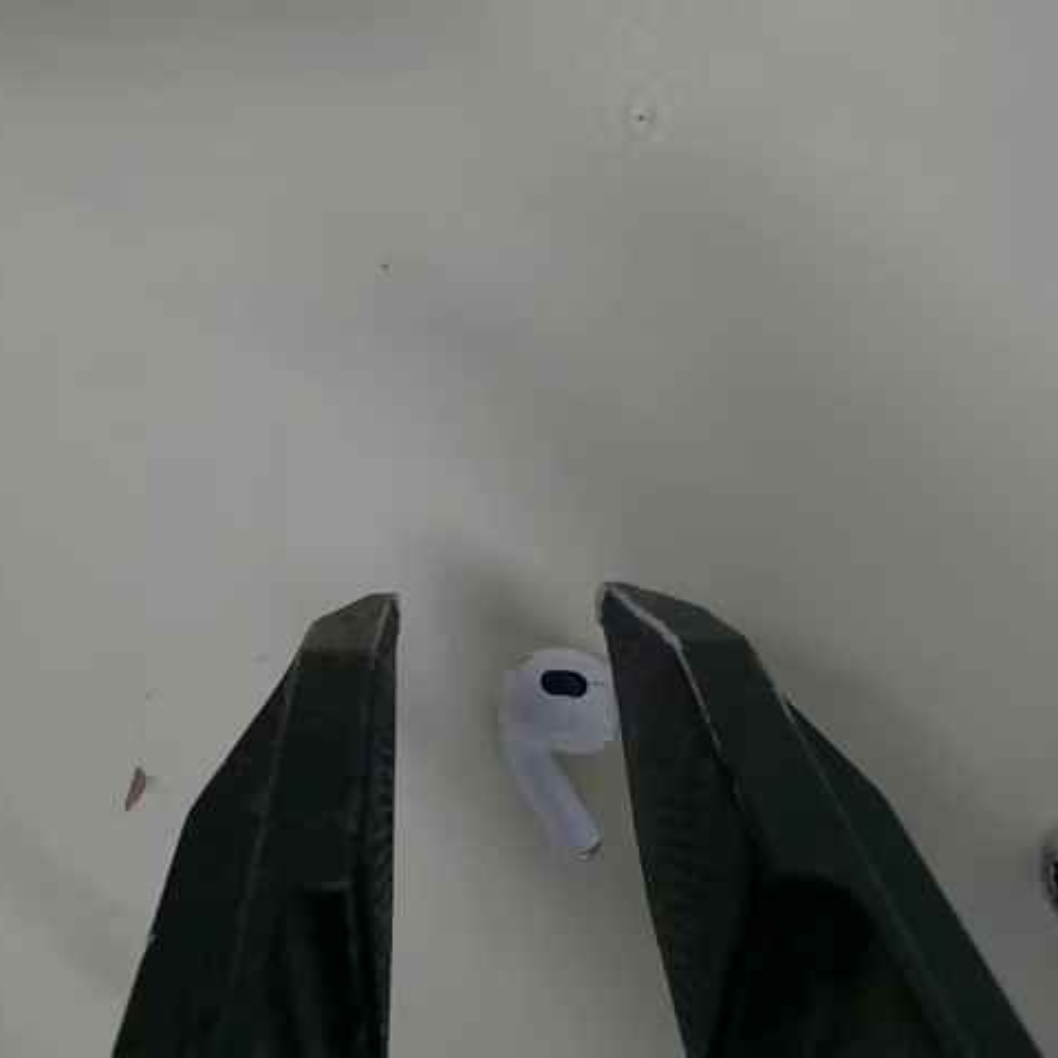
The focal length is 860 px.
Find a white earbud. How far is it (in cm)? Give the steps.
Position in the image: (556, 704)
Edge pixels: (557, 649), (557, 847)
Apparent span = 847 - 649 = 198 px
Physical span ≈ 2.8 cm
Distance from the camera = focal length * physical span / apparent span = 860 * 2.8 / 198 = 12.2 cm
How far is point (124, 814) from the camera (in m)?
0.142
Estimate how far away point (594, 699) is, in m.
0.122
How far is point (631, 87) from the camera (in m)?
0.138
